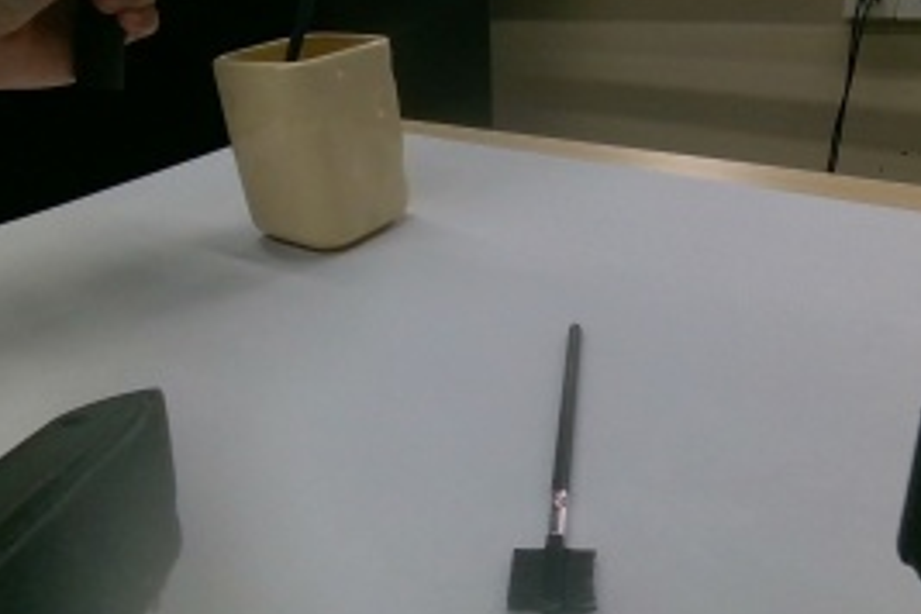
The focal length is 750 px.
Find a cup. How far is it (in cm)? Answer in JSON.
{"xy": [308, 108], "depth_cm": 40.0}
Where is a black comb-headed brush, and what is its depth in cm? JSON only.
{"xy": [553, 584], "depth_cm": 21.8}
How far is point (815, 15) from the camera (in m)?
1.328
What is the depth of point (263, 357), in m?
0.353
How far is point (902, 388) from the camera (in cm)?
28.3
